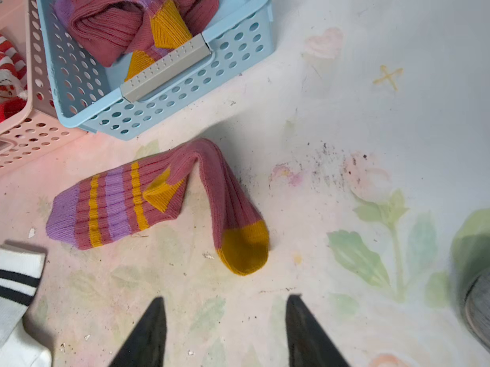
- the bundled mauve socks at pixel (123, 20) lateral side vs the fingertips: Left.
- Camera frame vertical offset sign from the gripper axis for the bundled mauve socks at pixel (123, 20): Up.
- depth to the bundled mauve socks at pixel (123, 20): 30.2 centimetres.
